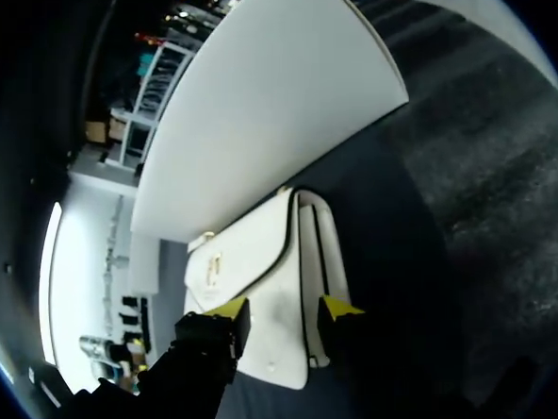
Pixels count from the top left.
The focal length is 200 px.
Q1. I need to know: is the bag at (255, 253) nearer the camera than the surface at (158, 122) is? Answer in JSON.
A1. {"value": true}

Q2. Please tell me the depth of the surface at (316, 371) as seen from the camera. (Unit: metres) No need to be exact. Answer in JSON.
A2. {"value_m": 0.13}

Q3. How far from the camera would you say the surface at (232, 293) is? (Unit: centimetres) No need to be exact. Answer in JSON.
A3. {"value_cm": 14}

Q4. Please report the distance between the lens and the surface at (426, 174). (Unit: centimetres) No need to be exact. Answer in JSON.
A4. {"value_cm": 11}

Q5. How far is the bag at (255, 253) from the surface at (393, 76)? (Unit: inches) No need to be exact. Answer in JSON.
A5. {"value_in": 7}

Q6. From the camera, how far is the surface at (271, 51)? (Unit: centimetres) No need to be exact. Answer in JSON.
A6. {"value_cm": 10}

